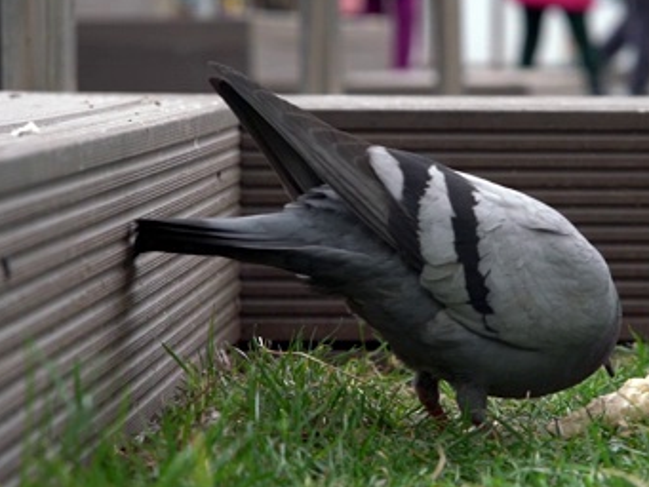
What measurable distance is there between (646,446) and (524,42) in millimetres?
9320

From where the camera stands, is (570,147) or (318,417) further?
(570,147)

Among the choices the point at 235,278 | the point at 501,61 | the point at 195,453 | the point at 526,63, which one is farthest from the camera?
the point at 501,61

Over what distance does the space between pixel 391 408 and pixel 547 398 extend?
0.43 metres

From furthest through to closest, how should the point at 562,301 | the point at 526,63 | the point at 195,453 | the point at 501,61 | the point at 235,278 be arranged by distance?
1. the point at 501,61
2. the point at 526,63
3. the point at 235,278
4. the point at 562,301
5. the point at 195,453

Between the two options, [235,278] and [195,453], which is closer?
[195,453]

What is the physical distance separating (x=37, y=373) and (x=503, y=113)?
2.19m

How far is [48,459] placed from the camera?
290 centimetres

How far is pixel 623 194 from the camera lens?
496 centimetres

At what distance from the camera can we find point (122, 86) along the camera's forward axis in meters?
9.39

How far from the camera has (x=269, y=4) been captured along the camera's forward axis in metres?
29.0

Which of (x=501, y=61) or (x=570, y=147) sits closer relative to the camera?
(x=570, y=147)

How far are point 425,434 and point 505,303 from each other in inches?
15.5

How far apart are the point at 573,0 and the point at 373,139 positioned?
739 centimetres

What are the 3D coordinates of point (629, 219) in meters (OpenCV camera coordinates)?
(0.76, -0.06, 4.97)

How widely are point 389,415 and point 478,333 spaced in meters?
0.38

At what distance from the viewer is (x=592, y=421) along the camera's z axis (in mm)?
3779

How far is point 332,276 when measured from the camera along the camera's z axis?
3.59 metres

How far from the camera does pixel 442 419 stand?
12.6ft

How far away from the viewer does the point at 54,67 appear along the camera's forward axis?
215 inches

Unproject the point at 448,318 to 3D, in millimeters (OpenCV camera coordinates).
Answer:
(220, 134, 3571)

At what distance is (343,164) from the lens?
358cm

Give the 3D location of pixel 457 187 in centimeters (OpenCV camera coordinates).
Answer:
(24, -10, 361)
